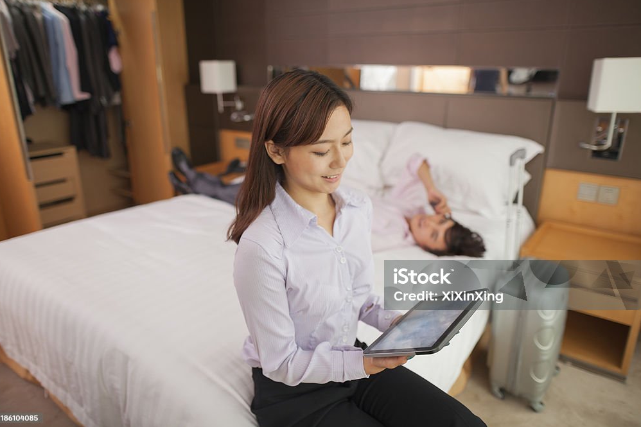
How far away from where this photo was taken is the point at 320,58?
10.2 ft

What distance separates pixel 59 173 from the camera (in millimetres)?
3537

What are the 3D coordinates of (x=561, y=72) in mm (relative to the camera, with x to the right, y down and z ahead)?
(1212, -707, 2281)

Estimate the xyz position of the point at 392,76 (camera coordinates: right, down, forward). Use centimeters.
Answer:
(45, -85, 280)

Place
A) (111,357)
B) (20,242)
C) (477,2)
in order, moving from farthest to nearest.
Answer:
(477,2), (20,242), (111,357)

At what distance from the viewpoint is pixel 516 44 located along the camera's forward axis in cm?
238

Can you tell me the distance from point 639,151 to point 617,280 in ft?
2.11

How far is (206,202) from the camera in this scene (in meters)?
2.70

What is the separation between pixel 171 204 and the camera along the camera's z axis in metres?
2.67

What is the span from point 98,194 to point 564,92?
385 centimetres

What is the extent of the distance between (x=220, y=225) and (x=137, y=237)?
40 centimetres

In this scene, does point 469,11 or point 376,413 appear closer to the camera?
point 376,413

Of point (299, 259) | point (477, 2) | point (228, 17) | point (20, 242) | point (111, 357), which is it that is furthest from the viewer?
point (228, 17)

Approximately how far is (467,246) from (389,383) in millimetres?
966

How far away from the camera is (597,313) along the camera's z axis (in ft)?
6.39

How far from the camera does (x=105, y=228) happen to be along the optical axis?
89.4 inches

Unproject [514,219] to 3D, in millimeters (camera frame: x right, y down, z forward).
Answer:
(954, 32, 2230)

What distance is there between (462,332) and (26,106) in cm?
328

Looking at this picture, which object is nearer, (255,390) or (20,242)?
(255,390)

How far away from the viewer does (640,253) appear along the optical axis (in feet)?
6.61

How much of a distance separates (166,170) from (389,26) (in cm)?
206

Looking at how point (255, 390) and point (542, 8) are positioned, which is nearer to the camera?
point (255, 390)

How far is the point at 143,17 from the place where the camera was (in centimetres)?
337
